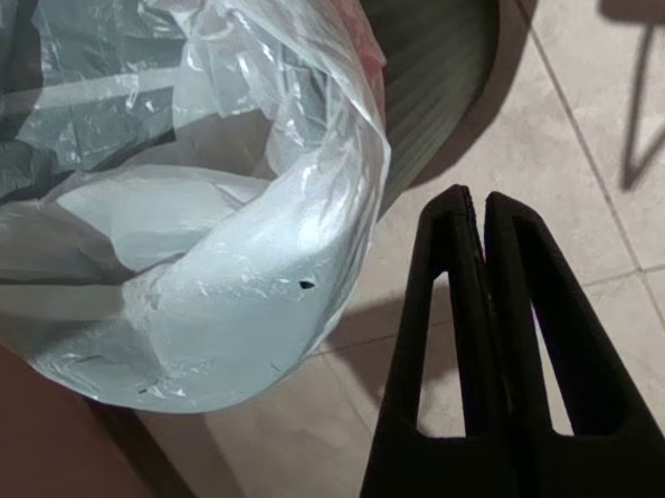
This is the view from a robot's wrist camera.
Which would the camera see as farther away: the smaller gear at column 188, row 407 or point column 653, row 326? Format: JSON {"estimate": null}
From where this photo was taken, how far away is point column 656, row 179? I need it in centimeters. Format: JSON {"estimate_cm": 44.6}
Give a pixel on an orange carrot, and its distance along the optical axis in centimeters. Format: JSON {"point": null, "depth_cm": null}
